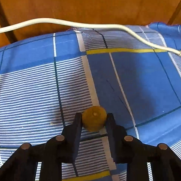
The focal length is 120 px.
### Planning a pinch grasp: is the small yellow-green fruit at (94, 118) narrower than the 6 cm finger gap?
Yep.

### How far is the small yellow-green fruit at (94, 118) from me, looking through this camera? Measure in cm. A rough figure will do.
Approx. 11 cm.

